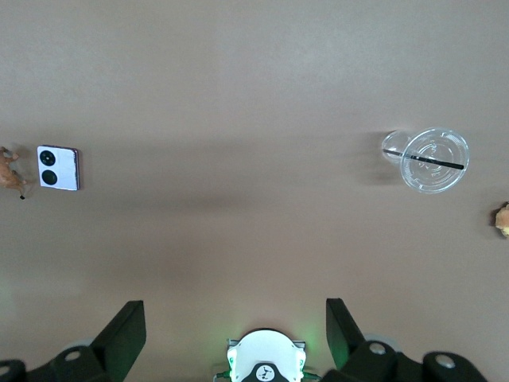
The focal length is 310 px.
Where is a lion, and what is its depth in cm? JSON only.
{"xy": [9, 170], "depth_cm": 61.4}
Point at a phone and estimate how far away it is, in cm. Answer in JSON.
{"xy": [59, 167], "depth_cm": 60.9}
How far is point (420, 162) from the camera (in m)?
0.458
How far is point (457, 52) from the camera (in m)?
0.527
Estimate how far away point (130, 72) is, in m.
0.562
